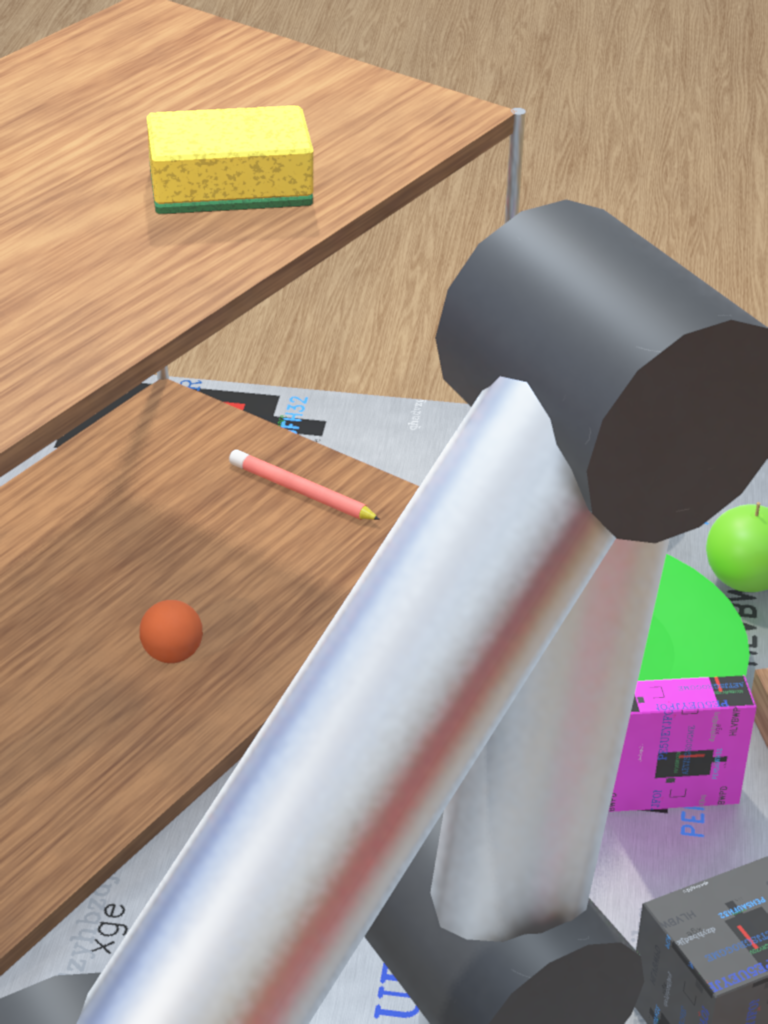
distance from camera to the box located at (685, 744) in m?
1.15
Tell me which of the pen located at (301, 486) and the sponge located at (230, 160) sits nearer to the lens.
sponge
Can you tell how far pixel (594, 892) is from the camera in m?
1.13
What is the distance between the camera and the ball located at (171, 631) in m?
1.24
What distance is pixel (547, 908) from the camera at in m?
0.82
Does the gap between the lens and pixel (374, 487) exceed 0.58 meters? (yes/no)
Yes
